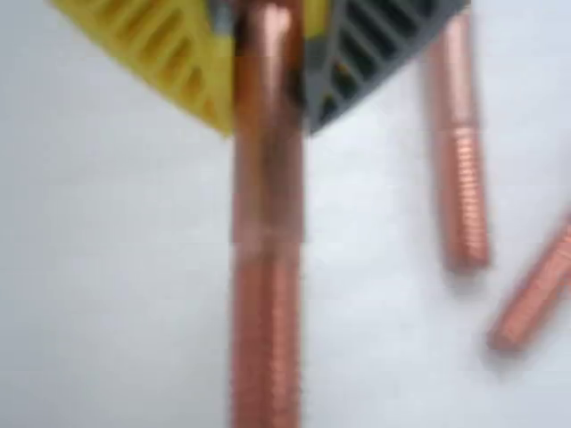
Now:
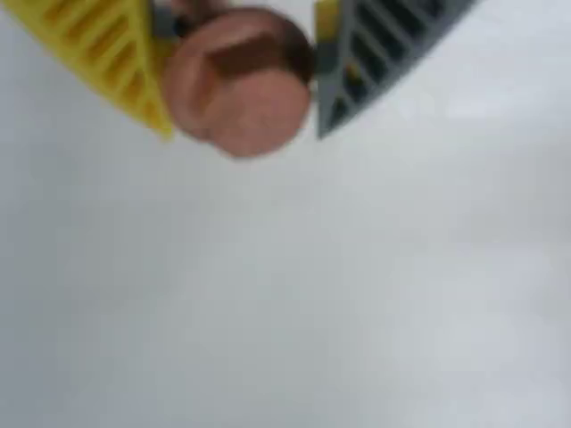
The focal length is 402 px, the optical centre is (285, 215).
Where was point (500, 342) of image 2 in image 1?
out of view
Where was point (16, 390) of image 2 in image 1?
out of view
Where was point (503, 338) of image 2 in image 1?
out of view
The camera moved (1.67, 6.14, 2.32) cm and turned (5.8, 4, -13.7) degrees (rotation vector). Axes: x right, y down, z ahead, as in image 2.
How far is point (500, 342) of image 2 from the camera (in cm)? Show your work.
Same point in image 1: out of view, so can't triangulate
Depth ≈ 16.1 cm
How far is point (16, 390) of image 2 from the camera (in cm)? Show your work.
Same point in image 1: out of view, so can't triangulate
Depth ≈ 19.4 cm
